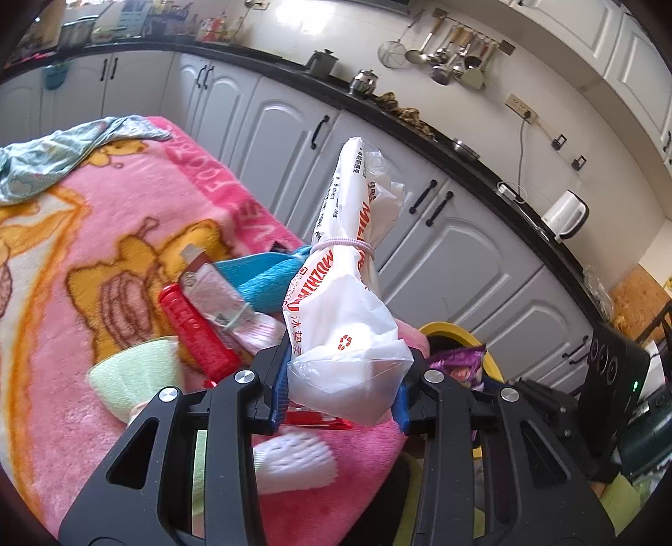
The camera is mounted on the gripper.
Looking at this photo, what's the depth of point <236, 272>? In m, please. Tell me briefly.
Maybe 0.241 m.
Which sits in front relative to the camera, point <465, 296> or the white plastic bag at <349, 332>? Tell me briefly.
the white plastic bag at <349, 332>
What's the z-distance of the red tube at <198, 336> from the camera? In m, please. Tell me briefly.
I'd say 0.178 m.
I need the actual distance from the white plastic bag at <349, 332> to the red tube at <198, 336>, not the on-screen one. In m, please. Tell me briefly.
It's about 0.149 m.
